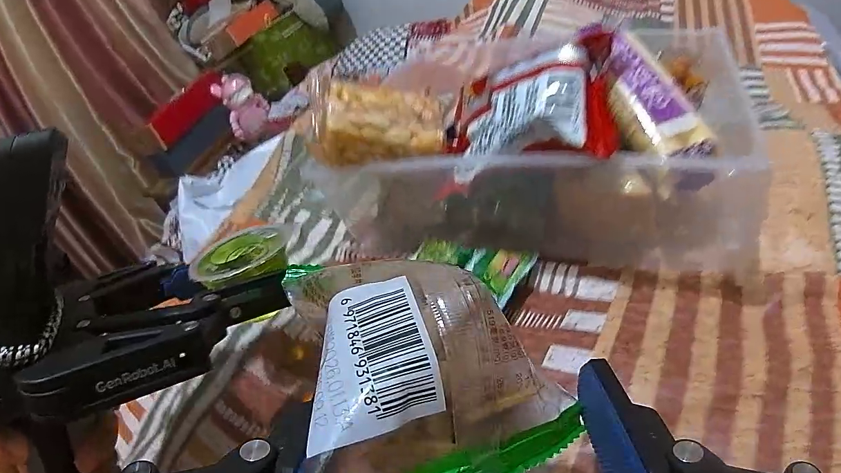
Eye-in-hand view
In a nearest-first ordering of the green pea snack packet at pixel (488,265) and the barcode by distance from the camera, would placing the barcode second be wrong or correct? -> wrong
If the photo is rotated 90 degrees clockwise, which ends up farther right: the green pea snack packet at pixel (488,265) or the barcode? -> the green pea snack packet
